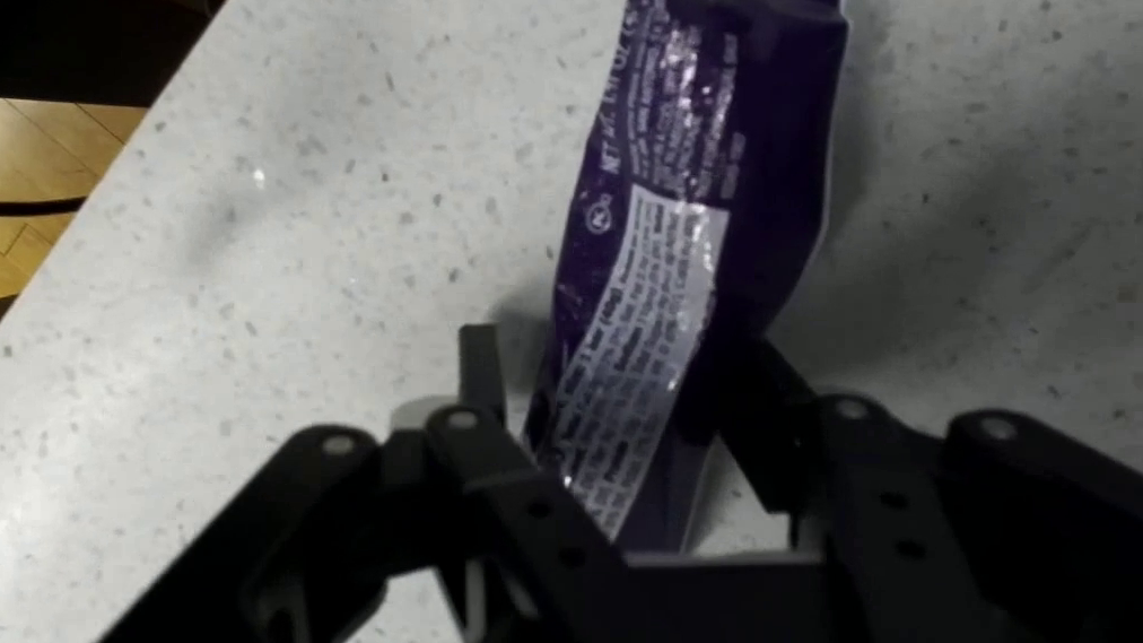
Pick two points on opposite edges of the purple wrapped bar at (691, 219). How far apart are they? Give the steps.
Real size ≈ 4.3 cm
Edges: (573, 194), (816, 246)
Size in pixels = √((816 − 573)² + (246 − 194)²) = 249 px
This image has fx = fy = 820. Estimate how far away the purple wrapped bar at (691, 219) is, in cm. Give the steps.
Depth = focal length × real size / size in pixels = 820 × 4.3 / 249 = 14.2 cm
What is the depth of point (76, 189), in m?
1.102
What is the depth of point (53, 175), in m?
1.104
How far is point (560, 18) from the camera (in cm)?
16.3
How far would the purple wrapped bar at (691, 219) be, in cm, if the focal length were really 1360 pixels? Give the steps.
Depth = focal length × real size / size in pixels = 1360 × 4.3 / 249 = 23.5 cm
